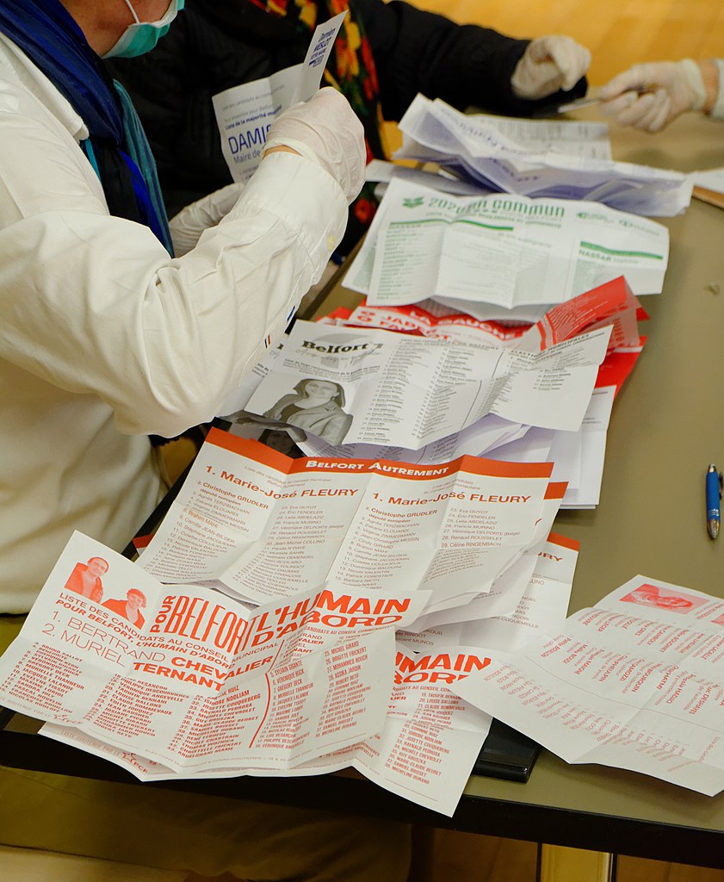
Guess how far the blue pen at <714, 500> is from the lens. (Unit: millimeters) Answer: The blue pen at <714, 500> sits about 1076 millimeters away.
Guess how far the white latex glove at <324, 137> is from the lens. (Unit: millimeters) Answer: The white latex glove at <324, 137> sits about 1188 millimeters away.
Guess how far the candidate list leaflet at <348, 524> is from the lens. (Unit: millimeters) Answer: The candidate list leaflet at <348, 524> sits about 1042 millimeters away.
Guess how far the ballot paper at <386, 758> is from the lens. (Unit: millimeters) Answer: The ballot paper at <386, 758> sits about 893 millimeters away.
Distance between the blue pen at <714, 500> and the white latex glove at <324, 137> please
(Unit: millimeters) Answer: approx 453 millimeters
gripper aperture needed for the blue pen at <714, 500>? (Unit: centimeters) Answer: Somewhere near 1.1 centimeters.
